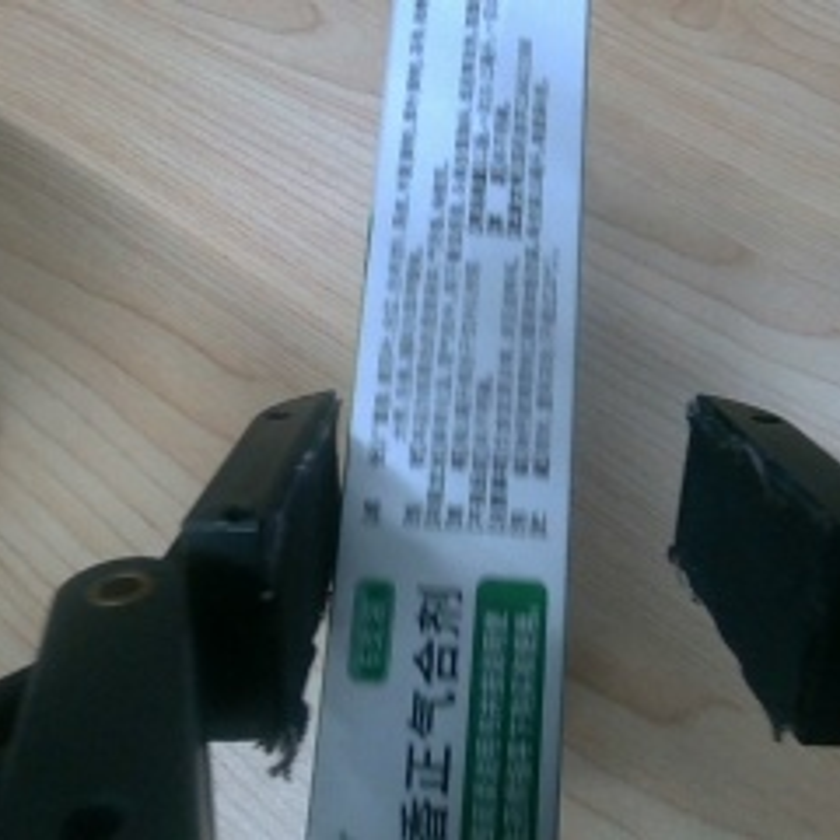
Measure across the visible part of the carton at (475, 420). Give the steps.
Real size ≈ 2.8 cm
Edge pixels: (342, 415), (573, 424)
Size in the image = √((573 − 342)² + (424 − 415)²) = 231 px
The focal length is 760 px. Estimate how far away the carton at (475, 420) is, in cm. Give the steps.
Depth = focal length × real size ÷ size in the image = 760 × 2.8 ÷ 231 = 9.2 cm
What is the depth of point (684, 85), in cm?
20.3
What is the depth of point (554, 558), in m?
0.088
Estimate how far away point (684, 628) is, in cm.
17.4
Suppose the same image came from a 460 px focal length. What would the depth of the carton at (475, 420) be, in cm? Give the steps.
Depth = focal length × real size ÷ size in the image = 460 × 2.8 ÷ 231 = 5.6 cm
